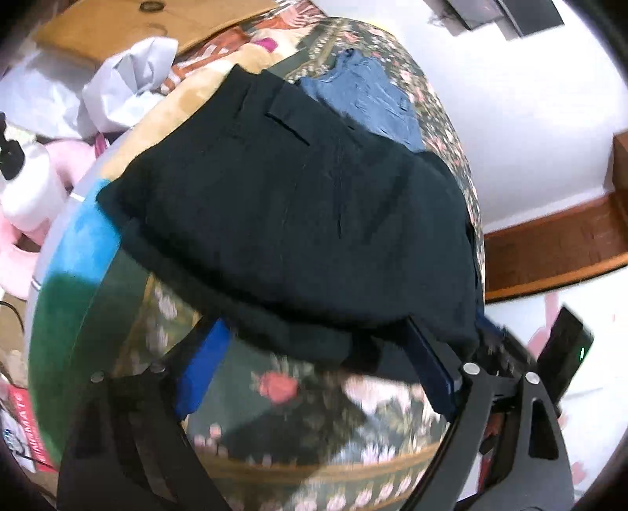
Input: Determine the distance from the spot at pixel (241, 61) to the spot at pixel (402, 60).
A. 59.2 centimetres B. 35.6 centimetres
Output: A
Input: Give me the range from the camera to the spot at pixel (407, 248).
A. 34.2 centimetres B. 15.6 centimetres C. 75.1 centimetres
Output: B
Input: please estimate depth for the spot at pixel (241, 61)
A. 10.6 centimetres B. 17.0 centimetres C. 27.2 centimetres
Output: B
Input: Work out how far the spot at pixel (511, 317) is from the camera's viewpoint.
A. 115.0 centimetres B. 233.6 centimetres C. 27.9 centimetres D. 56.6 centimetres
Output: A
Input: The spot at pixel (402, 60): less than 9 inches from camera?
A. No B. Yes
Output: A
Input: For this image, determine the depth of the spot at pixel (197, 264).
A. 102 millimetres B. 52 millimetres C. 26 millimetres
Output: A
